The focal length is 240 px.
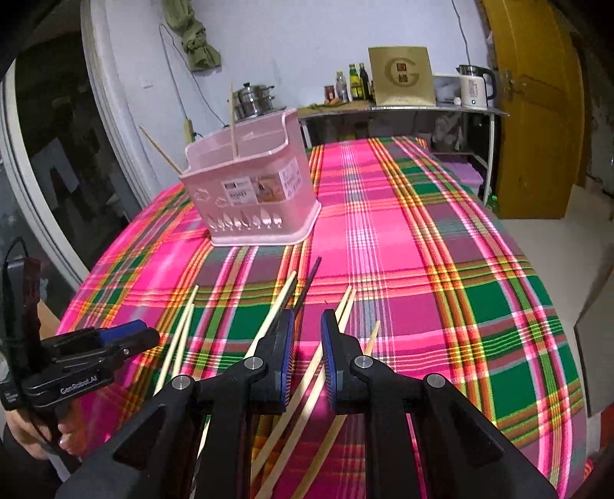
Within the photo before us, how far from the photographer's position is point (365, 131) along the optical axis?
4.169ft

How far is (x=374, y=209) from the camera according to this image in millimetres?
284

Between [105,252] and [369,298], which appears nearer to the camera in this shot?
[369,298]

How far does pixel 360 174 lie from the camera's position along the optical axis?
37.7cm

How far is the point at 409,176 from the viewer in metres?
0.332

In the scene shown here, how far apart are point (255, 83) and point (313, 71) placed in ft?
1.337

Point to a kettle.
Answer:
(474, 84)

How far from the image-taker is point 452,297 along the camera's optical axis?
16.5 cm

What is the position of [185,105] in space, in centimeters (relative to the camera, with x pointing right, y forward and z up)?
(-74.8, 110.6, 95.1)

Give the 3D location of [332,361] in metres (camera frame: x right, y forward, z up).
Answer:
(0.010, 0.080, -0.038)

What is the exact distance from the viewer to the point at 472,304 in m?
0.154

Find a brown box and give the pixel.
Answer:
(403, 75)

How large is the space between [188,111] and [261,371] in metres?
1.603

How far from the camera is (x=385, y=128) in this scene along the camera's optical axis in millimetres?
1233

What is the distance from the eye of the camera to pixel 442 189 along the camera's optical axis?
281 mm

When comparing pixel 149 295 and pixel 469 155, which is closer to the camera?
pixel 149 295

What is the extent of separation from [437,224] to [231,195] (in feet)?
0.763

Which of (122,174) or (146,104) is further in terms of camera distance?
(122,174)

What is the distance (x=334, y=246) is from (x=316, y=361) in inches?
4.98
